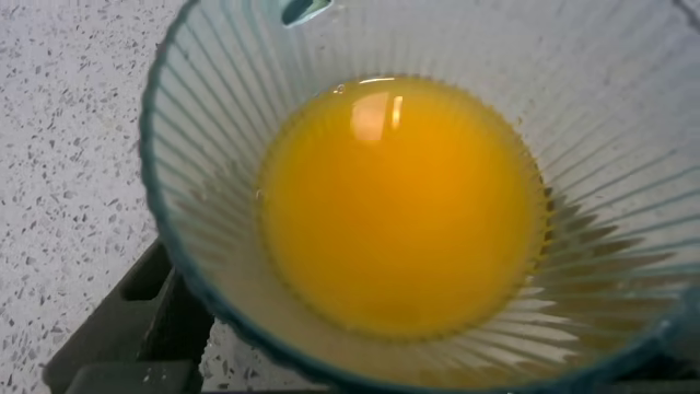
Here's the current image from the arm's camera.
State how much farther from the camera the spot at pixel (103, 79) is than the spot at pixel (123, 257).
36 millimetres
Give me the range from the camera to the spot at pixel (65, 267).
154 millimetres
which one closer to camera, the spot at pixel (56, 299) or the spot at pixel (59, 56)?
the spot at pixel (56, 299)
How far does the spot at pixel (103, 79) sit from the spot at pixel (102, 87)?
5 millimetres
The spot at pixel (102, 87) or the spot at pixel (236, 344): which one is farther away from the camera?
the spot at pixel (102, 87)
